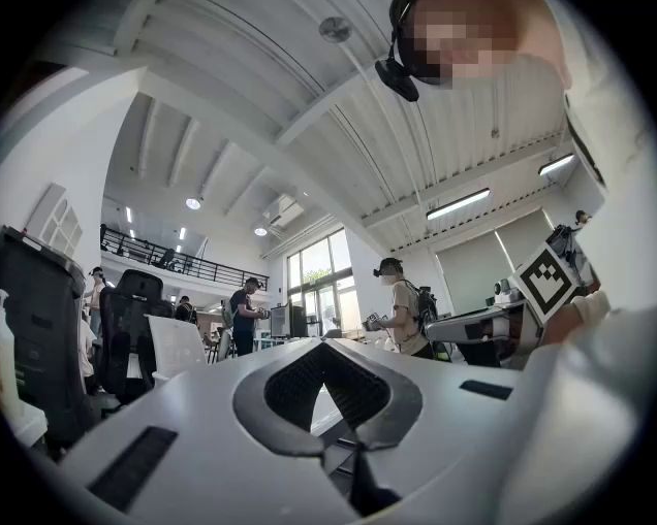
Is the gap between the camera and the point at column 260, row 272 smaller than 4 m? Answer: no
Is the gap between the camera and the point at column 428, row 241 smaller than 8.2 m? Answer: yes
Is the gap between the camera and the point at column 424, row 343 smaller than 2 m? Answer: yes
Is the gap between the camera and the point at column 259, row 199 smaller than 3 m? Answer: no
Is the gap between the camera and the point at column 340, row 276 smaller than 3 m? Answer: no
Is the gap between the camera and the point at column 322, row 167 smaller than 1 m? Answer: no
